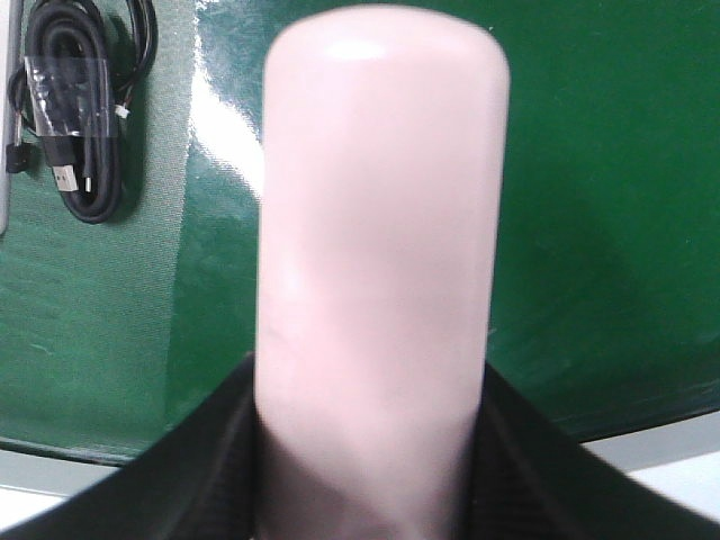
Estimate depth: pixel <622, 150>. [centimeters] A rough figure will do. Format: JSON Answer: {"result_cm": 27}
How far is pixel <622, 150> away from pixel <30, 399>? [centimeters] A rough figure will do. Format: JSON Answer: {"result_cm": 33}
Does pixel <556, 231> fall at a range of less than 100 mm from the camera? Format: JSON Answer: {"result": false}
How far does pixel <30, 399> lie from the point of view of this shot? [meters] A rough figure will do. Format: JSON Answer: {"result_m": 0.31}
